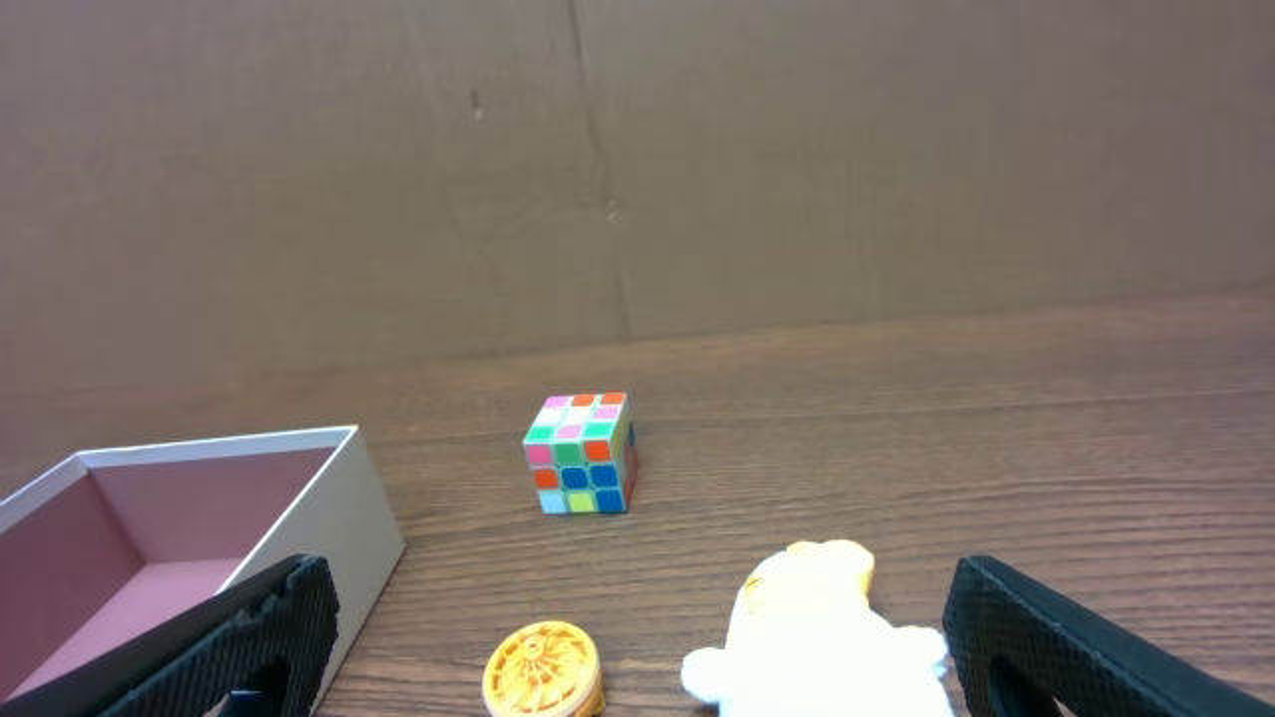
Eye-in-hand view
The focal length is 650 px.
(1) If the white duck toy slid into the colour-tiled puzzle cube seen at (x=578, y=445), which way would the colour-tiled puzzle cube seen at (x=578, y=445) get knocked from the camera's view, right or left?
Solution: left
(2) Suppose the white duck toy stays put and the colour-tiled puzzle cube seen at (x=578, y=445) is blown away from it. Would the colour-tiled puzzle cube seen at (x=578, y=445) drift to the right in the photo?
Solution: no
